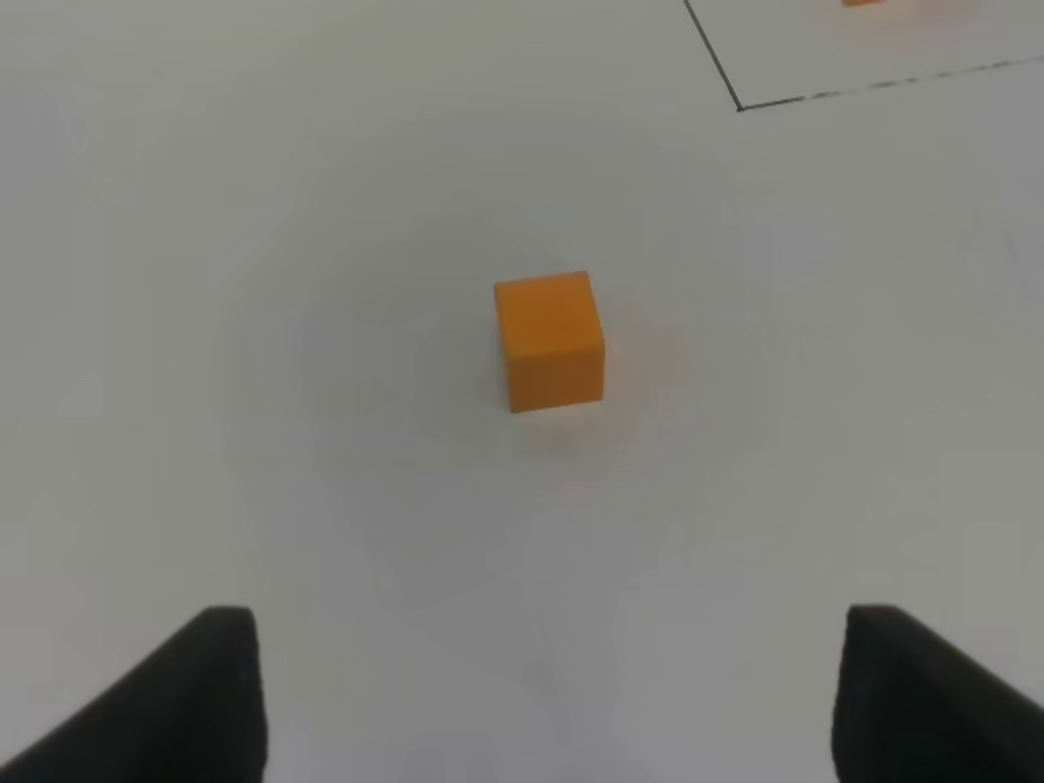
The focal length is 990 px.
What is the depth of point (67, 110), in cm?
52.0
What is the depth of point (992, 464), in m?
0.381
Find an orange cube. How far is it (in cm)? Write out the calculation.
Position in the image: (552, 340)
Edge pixels: (543, 278), (561, 405)
Span in the image = √((561 − 543)² + (405 − 278)²) = 128 px
Actual span ≈ 5.1 cm
Distance = focal length × actual span / span in the image = 990 × 5.1 / 128 = 39.4 cm
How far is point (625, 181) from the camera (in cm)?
48.1
